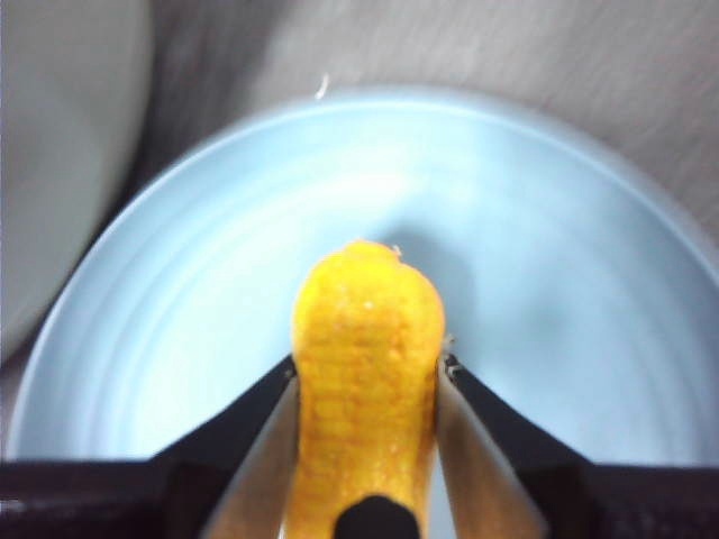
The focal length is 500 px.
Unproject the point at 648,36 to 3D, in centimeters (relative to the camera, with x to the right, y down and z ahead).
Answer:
(8.7, -7.2, 15.7)

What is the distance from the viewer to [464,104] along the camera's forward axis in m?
0.138

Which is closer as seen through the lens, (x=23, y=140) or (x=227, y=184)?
(x=23, y=140)

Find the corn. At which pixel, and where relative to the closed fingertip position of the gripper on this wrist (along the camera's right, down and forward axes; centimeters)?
[366, 371], offset (0.0, -0.3, -2.2)

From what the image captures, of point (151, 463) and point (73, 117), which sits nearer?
point (151, 463)

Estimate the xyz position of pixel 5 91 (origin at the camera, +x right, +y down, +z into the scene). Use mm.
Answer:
(-82, -40, 114)

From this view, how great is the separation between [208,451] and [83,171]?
9.5 centimetres

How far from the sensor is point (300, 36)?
0.176m

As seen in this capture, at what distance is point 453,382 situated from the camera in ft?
0.367

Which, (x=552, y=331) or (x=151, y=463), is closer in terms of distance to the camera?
(x=151, y=463)

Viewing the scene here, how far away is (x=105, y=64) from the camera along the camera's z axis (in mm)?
136

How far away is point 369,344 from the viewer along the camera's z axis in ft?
0.369

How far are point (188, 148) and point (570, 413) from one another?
0.147 meters

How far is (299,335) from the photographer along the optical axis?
11.9 cm

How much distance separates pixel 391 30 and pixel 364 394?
0.123 m

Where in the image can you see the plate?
[539, 224]

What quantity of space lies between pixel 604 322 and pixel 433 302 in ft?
0.179

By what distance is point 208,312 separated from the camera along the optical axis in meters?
0.159

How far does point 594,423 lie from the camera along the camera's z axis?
139 millimetres
